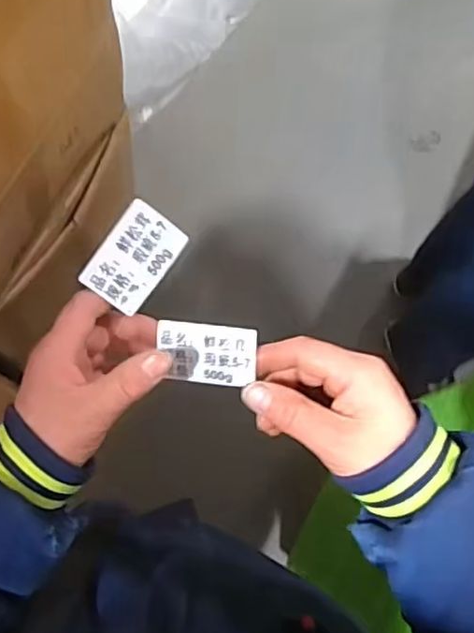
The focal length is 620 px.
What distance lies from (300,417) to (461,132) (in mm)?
1532

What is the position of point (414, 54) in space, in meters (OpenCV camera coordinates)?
(0.477, -0.701, 1.749)

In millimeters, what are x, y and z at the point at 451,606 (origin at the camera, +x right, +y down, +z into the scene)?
(113, 153, 324)

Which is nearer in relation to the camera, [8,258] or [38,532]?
[38,532]

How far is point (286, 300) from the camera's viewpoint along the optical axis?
1.438 m

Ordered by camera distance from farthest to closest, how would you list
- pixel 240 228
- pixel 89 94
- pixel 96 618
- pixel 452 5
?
pixel 452 5 > pixel 240 228 > pixel 89 94 > pixel 96 618

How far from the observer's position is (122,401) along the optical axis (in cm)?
34.1

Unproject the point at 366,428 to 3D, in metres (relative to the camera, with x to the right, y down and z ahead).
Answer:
(0.071, 0.062, 0.341)

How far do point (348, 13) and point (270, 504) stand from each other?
1.446 metres

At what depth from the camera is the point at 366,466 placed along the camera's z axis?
0.339 m

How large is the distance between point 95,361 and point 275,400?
0.126 meters

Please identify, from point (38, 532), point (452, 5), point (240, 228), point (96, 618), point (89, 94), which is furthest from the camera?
point (452, 5)

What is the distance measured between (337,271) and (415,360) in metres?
0.311

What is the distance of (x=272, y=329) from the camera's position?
4.695 feet

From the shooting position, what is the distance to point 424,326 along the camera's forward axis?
1.241 metres

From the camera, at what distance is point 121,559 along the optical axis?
0.461 m

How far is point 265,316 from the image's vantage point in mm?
1418

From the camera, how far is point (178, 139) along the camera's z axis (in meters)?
1.677

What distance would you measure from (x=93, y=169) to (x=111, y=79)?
0.513 feet

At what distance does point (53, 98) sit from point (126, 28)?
0.639 meters

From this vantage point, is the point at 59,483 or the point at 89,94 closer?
the point at 59,483

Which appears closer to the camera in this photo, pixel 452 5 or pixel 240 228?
pixel 240 228

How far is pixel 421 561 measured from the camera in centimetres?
32.7
